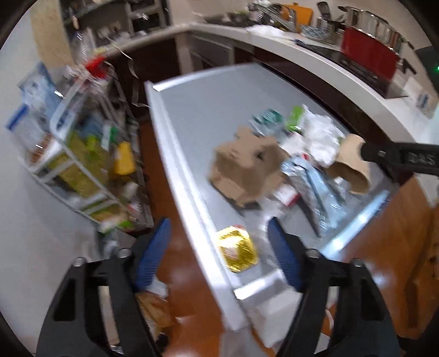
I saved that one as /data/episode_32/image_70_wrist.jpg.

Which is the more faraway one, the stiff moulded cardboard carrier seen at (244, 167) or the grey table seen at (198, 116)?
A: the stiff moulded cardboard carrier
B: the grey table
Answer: B
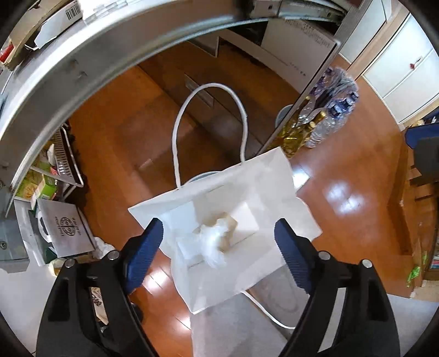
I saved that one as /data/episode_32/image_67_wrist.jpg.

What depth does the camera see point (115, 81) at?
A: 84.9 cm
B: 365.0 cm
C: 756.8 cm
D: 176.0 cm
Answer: A
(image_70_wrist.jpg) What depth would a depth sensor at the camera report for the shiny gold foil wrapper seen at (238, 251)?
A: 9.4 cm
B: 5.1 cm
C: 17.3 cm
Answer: C
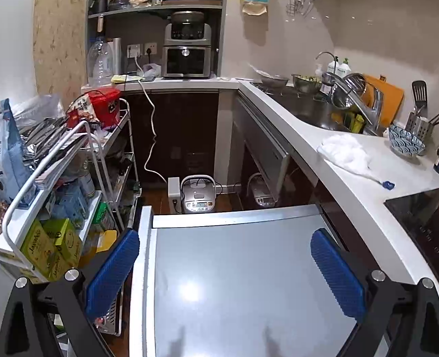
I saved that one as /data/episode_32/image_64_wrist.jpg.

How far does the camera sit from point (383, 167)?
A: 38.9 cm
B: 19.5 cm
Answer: A
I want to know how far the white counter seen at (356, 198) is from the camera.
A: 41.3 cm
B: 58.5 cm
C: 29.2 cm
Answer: C
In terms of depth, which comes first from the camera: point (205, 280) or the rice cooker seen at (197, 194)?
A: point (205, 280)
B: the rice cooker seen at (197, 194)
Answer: A
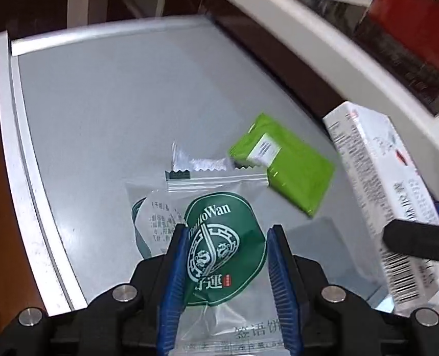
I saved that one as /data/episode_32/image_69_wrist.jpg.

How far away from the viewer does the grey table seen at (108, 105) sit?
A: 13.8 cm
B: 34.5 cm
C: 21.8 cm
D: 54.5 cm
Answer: B
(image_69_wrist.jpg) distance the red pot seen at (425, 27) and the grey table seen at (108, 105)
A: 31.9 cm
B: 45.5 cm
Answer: B
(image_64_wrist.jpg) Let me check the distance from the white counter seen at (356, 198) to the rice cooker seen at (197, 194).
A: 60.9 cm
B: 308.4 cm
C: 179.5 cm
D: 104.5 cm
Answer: D
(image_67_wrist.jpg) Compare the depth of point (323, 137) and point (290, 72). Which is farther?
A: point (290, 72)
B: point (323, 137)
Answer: B
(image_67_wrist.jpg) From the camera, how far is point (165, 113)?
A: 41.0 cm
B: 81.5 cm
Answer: B
